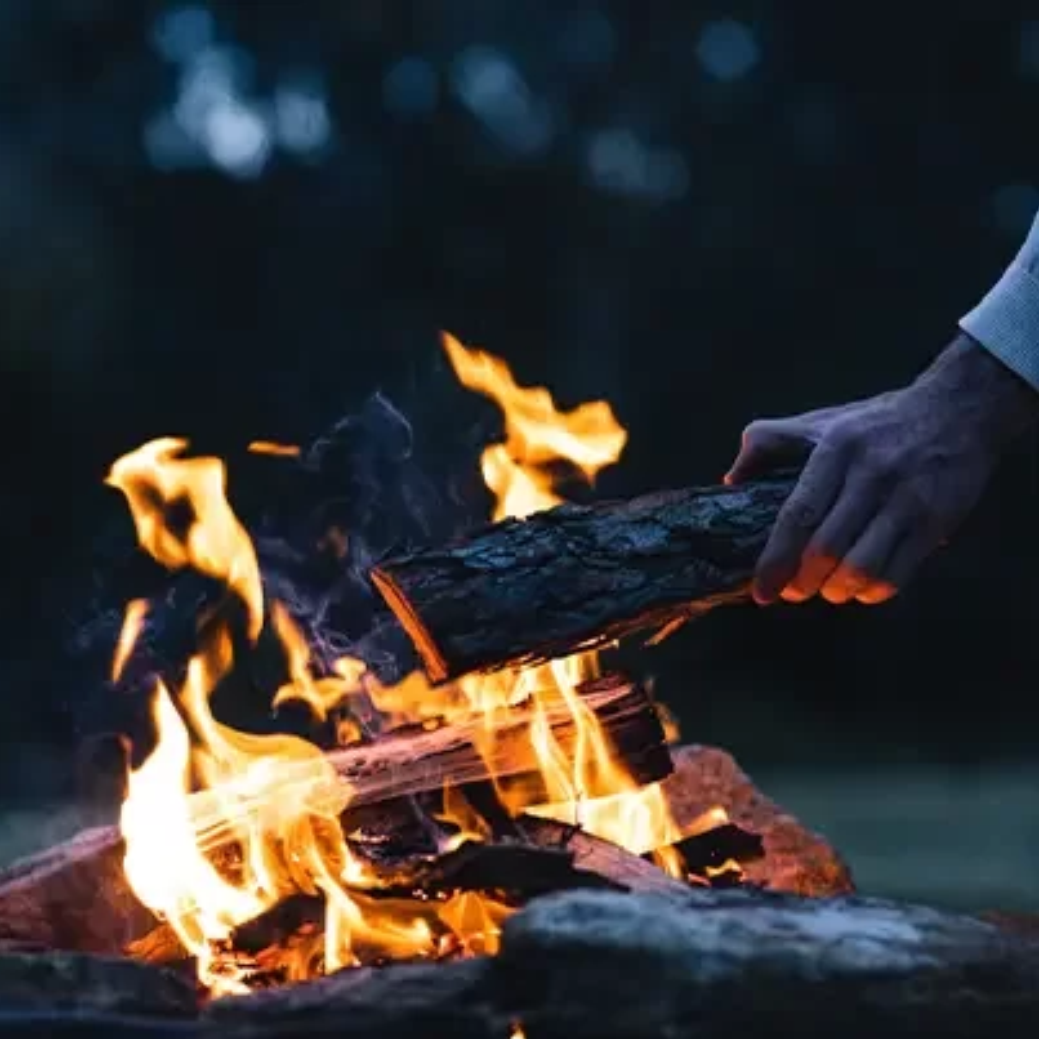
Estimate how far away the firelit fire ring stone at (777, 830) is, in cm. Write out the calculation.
Opposite edges: (674, 749), (838, 894)
True span ~ 40.3 cm
Span in the image = sqrt((838 - 674)**2 + (894 - 749)**2) = 219 px
Focal length ~ 1750 px
Distance from the camera = focal length * true span / span in the image = 1750 * 40.3 / 219 = 322.0 cm
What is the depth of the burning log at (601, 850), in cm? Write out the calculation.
Opposite edges: (524, 814), (684, 889)
True span ~ 25.2 cm
Span in the image = sqrt((684 - 524)**2 + (889 - 814)**2) = 177 px
Distance from the camera = focal length * true span / span in the image = 1750 * 25.2 / 177 = 249.2 cm
